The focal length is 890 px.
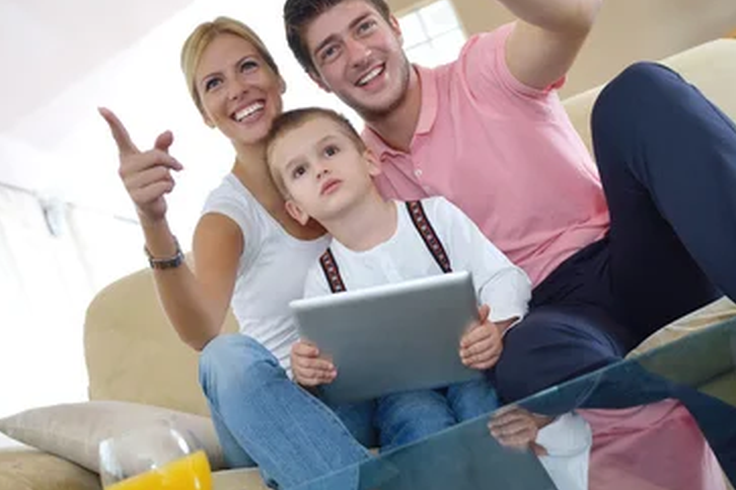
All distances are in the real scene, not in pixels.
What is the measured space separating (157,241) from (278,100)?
380 mm

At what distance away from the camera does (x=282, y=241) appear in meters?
1.46

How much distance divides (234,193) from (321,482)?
0.68m

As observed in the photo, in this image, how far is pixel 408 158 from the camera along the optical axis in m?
1.46

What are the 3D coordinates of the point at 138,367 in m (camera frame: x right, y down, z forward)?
(-0.54, 0.29, 2.09)

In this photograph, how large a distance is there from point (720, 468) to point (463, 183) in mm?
902

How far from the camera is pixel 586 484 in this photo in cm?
59

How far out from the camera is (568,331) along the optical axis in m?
1.09

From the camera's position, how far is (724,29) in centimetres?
505

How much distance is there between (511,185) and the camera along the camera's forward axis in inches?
53.5

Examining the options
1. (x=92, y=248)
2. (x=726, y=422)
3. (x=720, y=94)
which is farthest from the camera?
(x=92, y=248)

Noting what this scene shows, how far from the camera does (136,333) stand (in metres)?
2.13

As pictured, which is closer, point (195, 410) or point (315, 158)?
point (315, 158)

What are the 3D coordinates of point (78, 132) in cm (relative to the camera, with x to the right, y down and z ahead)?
(-116, -45, 364)

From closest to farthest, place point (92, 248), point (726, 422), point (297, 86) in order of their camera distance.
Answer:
1. point (726, 422)
2. point (92, 248)
3. point (297, 86)

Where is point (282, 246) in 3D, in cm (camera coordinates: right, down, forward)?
(-14, 0, 146)

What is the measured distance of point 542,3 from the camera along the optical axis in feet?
3.93

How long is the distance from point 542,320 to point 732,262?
0.28 meters

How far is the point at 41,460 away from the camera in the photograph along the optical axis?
5.14 ft

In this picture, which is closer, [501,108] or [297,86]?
[501,108]

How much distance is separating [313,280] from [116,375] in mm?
874

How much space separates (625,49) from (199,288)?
425cm

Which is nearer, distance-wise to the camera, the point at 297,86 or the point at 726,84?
the point at 726,84
